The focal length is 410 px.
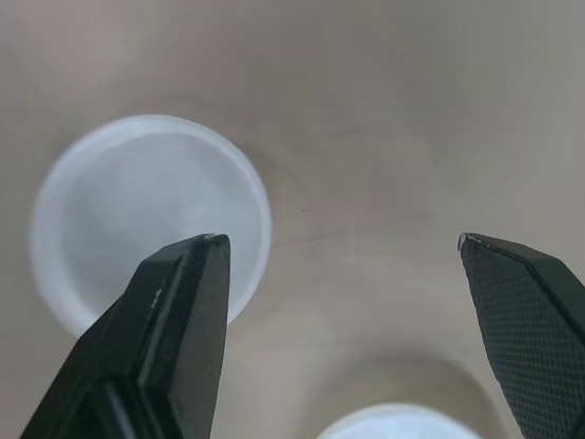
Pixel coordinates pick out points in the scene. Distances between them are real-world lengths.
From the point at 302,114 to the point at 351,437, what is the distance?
0.309 ft

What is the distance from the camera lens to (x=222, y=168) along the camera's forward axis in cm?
12.0

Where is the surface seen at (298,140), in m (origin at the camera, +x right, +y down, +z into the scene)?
(0.002, -0.023, 0.122)

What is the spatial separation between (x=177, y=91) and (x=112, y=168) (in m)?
0.029

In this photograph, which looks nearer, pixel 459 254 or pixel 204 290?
pixel 204 290

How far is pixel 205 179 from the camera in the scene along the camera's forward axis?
0.119 meters

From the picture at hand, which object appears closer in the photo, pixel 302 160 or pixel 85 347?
pixel 85 347

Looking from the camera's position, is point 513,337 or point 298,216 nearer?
point 513,337

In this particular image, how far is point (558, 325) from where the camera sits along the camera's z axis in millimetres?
64

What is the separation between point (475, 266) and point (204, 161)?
77 millimetres

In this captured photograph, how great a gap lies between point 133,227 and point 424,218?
8.3 cm

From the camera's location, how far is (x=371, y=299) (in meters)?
0.119

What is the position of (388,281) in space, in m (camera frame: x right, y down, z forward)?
(0.028, 0.018, 0.119)

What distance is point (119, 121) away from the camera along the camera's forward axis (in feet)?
0.396

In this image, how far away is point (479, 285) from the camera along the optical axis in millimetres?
92

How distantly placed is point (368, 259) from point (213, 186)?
5.0 cm

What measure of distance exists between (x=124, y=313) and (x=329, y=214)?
0.070m

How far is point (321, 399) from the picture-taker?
0.386ft

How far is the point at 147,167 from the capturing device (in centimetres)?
11.8

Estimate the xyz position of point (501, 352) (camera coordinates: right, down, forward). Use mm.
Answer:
(42, 27, 82)

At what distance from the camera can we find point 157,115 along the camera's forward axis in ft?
0.393
